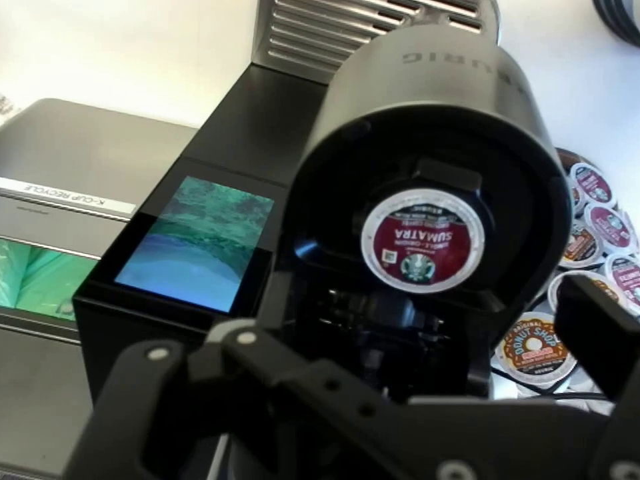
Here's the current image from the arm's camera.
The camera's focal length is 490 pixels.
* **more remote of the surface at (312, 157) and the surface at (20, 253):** The surface at (20, 253).
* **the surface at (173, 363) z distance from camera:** 0.10 meters.
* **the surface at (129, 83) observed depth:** 0.52 meters.
